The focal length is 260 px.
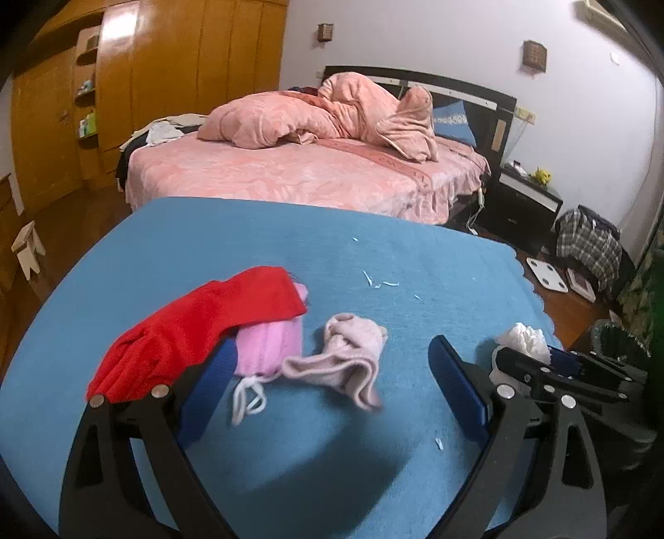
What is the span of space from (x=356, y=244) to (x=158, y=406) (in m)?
0.25

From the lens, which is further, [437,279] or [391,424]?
[437,279]

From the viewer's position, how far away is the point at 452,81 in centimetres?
145.8

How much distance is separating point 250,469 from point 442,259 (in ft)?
0.90

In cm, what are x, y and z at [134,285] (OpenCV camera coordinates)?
(-19.4, 1.3, 19.2)

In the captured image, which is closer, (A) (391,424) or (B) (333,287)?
(A) (391,424)

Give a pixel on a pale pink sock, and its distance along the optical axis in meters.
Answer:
(349,357), 0.114 meters

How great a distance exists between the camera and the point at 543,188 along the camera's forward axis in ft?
3.92

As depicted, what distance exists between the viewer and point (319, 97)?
1.03 metres

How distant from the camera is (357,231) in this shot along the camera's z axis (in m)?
0.30

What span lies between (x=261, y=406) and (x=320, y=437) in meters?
0.04

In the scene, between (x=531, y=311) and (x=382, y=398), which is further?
(x=531, y=311)

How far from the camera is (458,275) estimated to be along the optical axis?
258 mm

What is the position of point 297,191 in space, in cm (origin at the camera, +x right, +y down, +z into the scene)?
(-7.4, -16.7, 50.8)

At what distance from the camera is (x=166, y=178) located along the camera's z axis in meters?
0.54

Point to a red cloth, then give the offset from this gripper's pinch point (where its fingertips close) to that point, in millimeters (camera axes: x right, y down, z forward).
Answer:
(199, 328), offset (-91, 3, 24)

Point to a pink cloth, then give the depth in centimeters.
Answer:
(270, 344), 14.7 centimeters

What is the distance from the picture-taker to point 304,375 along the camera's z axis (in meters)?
0.12

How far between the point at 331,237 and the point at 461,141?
1.72 meters

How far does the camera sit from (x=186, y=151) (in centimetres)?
75.4
